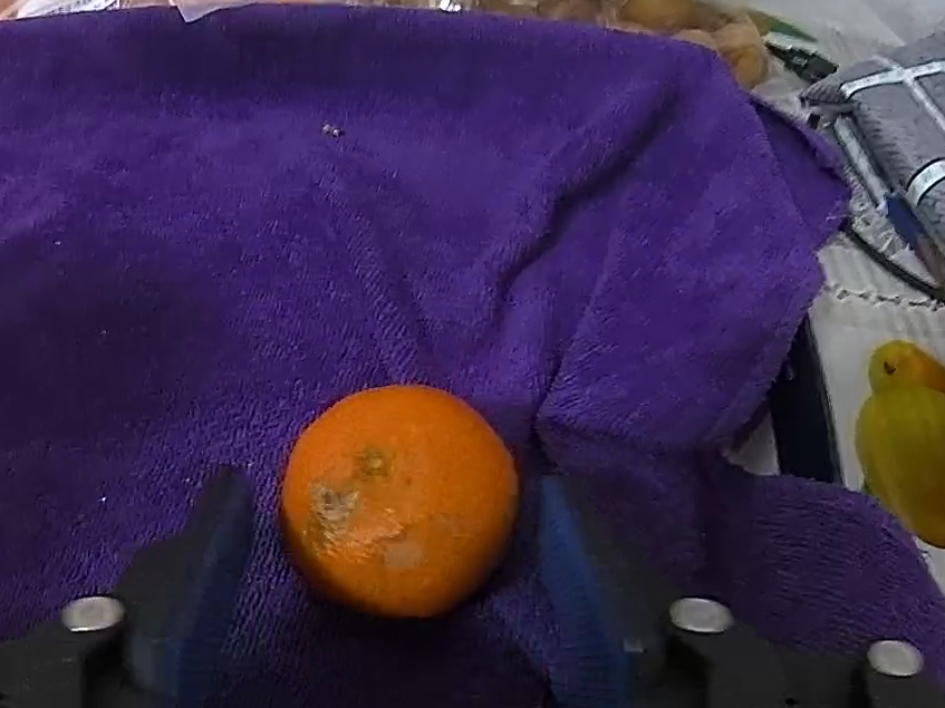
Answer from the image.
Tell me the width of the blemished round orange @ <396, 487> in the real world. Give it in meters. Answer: That'd be about 0.039 meters.
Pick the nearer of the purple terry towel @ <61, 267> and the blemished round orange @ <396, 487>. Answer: The blemished round orange.
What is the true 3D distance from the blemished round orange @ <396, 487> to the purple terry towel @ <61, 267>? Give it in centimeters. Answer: approx 12.4 centimeters
